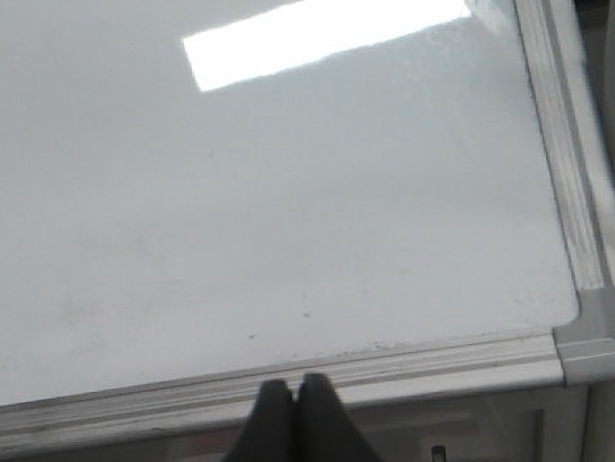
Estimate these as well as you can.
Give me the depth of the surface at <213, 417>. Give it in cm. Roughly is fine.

24

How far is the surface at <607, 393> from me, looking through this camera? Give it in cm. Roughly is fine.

28

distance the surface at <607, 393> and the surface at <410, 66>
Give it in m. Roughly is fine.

0.17

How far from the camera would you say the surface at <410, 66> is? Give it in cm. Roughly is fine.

25

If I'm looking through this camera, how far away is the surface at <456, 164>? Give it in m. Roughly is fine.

0.24

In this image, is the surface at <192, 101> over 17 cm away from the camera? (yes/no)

Yes

